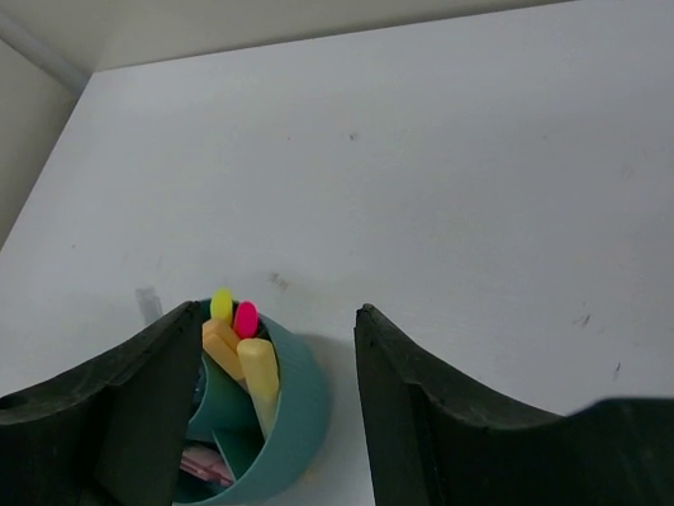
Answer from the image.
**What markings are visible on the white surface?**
Small dark scuffs and smudges

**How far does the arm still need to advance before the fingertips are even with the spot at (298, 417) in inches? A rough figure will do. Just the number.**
2

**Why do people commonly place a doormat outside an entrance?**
A doormat allows people to wipe dirt and moisture from their shoes before entering.

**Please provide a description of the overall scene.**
A teal, rounded container holding several items with yellow, orange and pink ends stands on a white surface. Two dark gripper fingers extend into the view from the bottom, one of them partly covering the container. Pale walls or panels border the surface at the top and on the left.

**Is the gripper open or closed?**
The gripper is open, with a clear gap between its two fingers.

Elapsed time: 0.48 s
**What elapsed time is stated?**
The stated elapsed time is 0.48 s.

